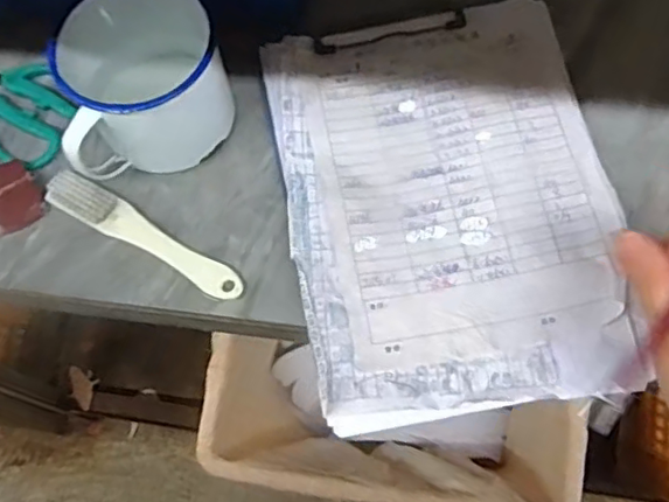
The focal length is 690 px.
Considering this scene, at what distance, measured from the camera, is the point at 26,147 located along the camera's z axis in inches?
20.86

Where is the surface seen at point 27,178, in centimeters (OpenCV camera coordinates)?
(-22.5, -5.3, 50.2)

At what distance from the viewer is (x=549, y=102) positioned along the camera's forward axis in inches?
19.52

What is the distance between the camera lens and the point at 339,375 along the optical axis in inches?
16.74

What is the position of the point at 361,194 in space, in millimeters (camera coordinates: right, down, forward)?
(19, -39, 480)

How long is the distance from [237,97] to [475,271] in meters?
0.224

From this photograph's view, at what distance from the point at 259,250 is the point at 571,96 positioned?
0.824 ft

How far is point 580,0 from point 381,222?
0.832ft

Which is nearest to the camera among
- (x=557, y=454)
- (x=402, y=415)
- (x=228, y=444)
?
(x=402, y=415)

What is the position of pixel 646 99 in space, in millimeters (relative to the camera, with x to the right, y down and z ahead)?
(233, -113, 516)

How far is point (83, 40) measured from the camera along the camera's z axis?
0.470 m

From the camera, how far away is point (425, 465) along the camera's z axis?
3.227ft

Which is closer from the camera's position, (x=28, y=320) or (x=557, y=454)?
(x=557, y=454)

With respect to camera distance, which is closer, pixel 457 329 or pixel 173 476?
pixel 457 329

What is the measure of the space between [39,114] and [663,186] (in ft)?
1.538

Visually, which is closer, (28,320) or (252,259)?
(252,259)

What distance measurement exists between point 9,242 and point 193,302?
5.71 inches

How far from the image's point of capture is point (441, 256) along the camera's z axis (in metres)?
0.463

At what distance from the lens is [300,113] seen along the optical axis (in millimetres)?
505

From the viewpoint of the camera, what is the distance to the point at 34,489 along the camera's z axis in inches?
54.54

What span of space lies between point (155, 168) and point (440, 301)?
8.98 inches

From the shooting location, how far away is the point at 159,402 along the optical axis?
1.423 m

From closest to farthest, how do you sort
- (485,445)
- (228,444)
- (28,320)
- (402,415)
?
(402,415) < (228,444) < (485,445) < (28,320)
